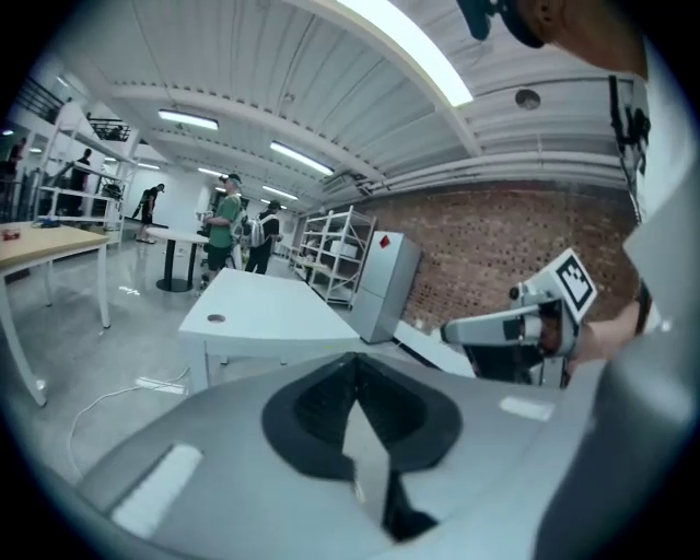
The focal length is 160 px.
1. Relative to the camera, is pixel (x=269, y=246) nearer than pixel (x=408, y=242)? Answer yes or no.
No
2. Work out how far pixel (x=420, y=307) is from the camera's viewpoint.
2.10 metres
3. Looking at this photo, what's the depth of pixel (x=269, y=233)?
2.19 metres
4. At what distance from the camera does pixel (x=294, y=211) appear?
5.31 metres
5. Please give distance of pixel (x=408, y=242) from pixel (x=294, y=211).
4.64 metres
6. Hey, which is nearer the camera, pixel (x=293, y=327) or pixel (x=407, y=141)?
Pixel (x=293, y=327)
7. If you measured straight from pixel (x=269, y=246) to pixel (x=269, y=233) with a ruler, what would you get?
0.21 metres
